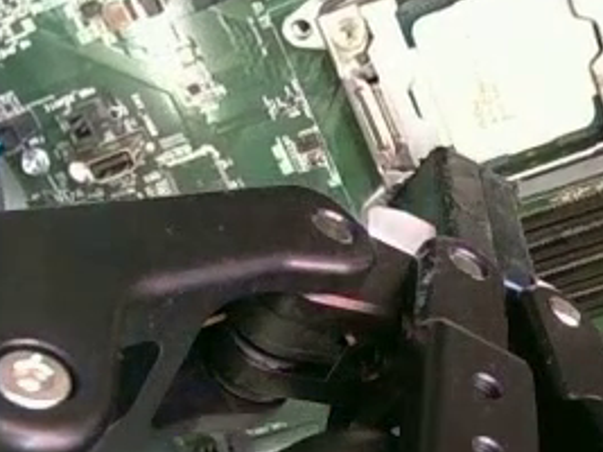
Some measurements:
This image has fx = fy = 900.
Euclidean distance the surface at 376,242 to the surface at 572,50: 0.130 m
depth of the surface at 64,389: 0.072 m
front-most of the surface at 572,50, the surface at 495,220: the surface at 495,220
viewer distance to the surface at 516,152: 0.243 m
